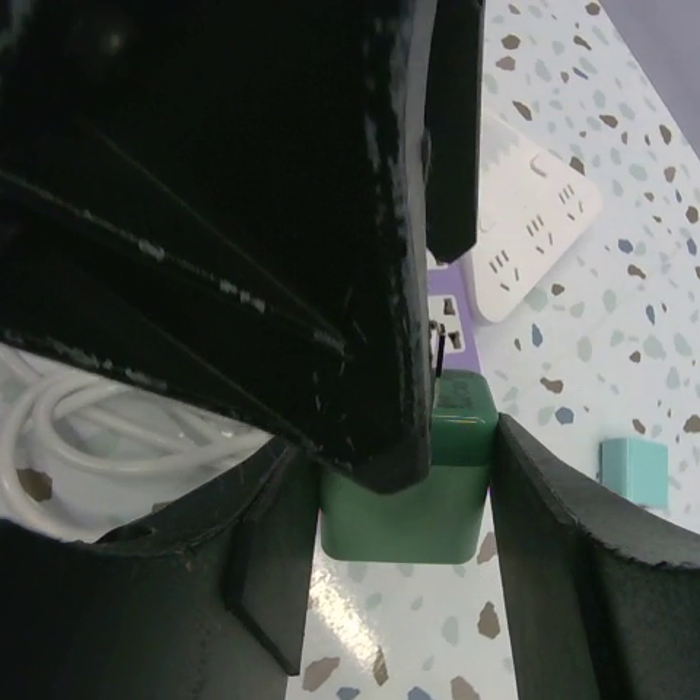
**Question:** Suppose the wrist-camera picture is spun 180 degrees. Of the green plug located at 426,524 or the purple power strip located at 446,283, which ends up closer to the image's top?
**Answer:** the green plug

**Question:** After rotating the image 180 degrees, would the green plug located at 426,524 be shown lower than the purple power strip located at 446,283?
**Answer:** no

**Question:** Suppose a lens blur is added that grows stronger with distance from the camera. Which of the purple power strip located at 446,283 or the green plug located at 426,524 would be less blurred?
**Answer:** the green plug

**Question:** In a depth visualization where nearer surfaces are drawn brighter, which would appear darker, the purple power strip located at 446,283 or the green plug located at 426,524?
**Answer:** the purple power strip

